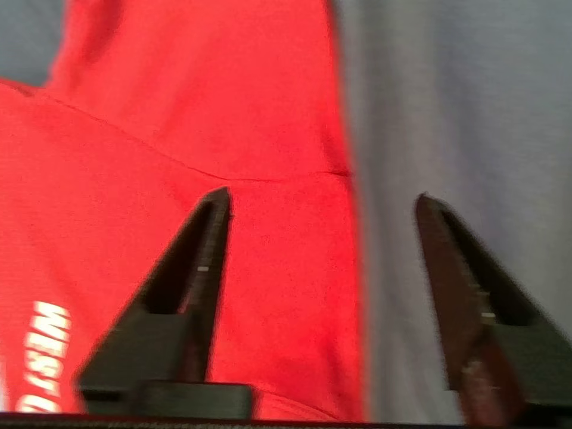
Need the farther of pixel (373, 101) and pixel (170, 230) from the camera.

pixel (170, 230)

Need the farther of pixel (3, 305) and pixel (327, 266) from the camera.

pixel (3, 305)

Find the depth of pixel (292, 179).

~18.4 cm

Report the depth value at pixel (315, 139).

~18.2 cm

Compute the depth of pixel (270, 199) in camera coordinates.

~18.8 cm

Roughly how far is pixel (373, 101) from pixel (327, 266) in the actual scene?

~8.0 cm

